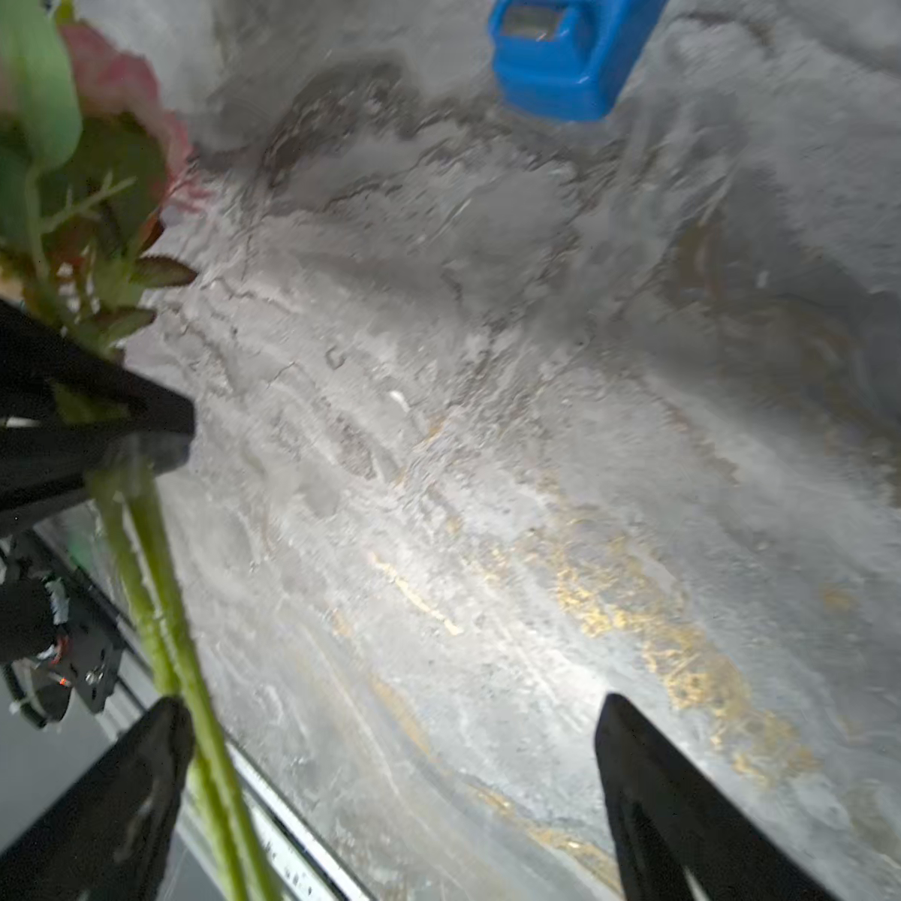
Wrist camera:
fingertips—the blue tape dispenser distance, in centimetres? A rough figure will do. 22
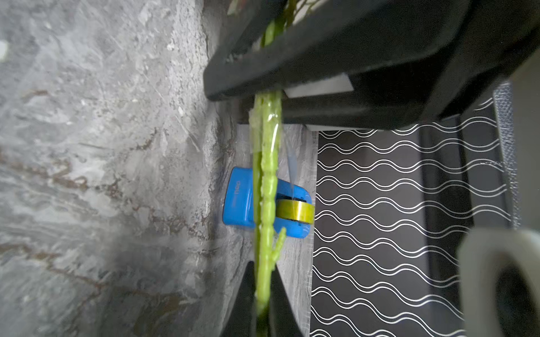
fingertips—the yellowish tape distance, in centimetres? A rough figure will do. 11
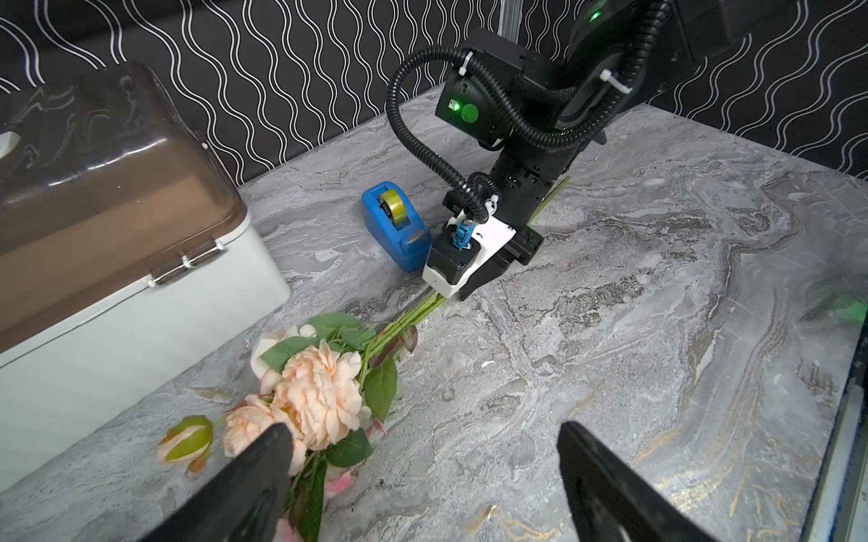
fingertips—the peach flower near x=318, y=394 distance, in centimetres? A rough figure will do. 15
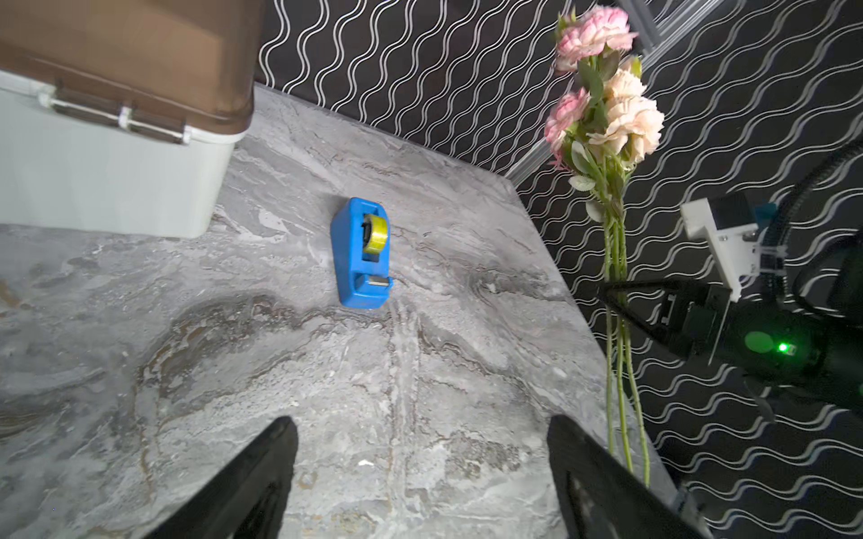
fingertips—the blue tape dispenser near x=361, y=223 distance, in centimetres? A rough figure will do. 27
